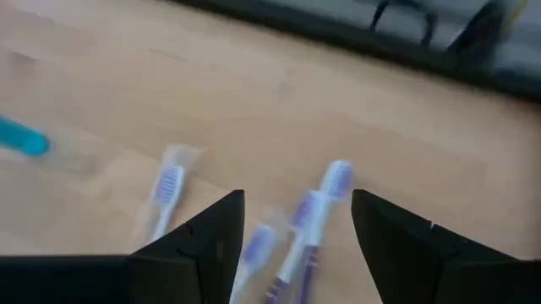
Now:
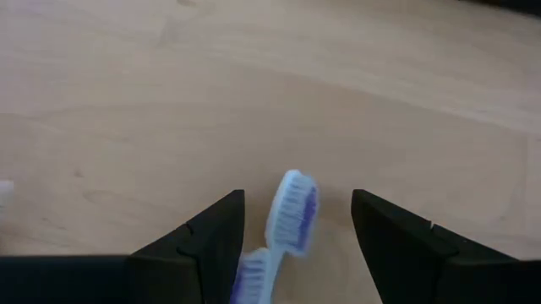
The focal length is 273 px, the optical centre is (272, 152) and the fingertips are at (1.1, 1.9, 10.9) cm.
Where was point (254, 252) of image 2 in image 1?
[316, 191]
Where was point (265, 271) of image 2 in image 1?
[318, 210]
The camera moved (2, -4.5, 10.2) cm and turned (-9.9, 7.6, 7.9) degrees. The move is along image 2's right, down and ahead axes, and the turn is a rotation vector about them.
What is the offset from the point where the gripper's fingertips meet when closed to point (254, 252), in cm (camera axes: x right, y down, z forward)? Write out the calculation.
In image 1: (316, 191)
Lens distortion: small
Corrected for the turn = (316, 191) rotated by (9.9, -7.6, -7.9) degrees = (281, 140)
Parallax in y = 140 - 252 = -112 px
Pixels from centre = 140 - 152 = -12 px
Depth = (focal length * move down - pixels from centre * move ahead) / parallax = (273 * (-4.5) - (-12) * 10.2) / (-112) = (-1228.5 - (-122.4)) / (-112) = -1106.1 / (-112) = 9.9 cm
Right of the camera = (x - centre x) * depth / focal length = (254 - 272) * 9.9 / 273 = -0.7 cm
Down from the camera = (y - centre y) * depth / focal length = (252 - 152) * 9.9 / 273 = 3.6 cm
From the fingertips = (right, down, depth) - fingertips = (-0.7, 3.6, 9.9) - (1.1, 1.9, 10.9) = (-1.8, 1.7, -1.0) cm
Between the fingers? maybe
